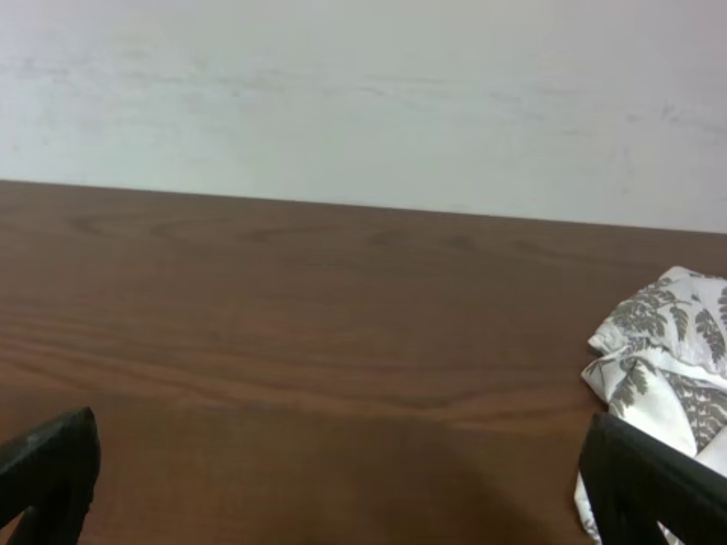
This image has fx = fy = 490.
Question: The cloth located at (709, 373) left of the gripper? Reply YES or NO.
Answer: NO

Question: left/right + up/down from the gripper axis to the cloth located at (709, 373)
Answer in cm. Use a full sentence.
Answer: In gripper coordinates, pointing the fingers straight at the cloth located at (709, 373) calls for a shift of 25.9 centimeters right and 13.7 centimeters down.

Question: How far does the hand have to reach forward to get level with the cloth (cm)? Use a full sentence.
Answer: The cloth lies ahead of the gripper tips, along the gripper axis, by 21.2 centimeters.

